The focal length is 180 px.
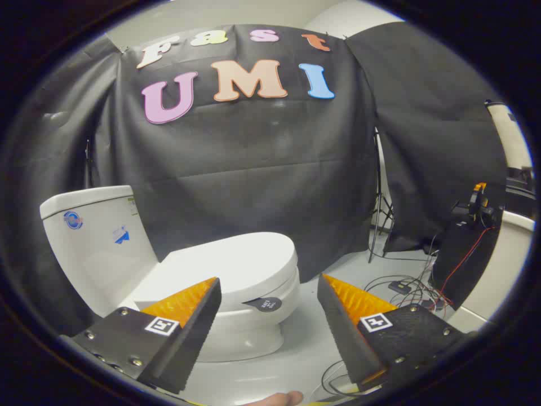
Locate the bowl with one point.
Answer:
(249, 330)

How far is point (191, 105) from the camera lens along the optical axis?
2.313 feet

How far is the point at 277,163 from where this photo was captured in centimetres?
82.0

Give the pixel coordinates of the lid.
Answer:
[232,265]

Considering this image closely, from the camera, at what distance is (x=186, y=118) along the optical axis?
0.72 m

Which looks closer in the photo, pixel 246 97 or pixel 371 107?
pixel 246 97

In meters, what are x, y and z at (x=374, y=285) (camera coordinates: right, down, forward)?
(0.545, 0.484, 0.763)

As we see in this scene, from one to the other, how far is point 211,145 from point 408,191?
1151 millimetres

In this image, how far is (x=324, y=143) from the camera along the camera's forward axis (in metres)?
0.83

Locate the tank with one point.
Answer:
[94, 242]

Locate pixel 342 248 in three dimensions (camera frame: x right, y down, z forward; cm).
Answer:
(43.5, 31.5, 102.5)

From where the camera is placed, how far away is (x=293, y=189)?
839 mm

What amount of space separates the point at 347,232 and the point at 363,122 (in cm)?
72.9

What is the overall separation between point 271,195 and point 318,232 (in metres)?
0.33

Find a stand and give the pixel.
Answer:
(382, 219)

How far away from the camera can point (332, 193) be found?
0.89 m

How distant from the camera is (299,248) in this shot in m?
0.91

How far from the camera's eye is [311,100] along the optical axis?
0.80 meters

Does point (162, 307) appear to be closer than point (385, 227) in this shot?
Yes

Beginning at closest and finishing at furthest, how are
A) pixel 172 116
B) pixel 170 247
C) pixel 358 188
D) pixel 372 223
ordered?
pixel 172 116 → pixel 170 247 → pixel 358 188 → pixel 372 223

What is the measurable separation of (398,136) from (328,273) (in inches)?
40.84
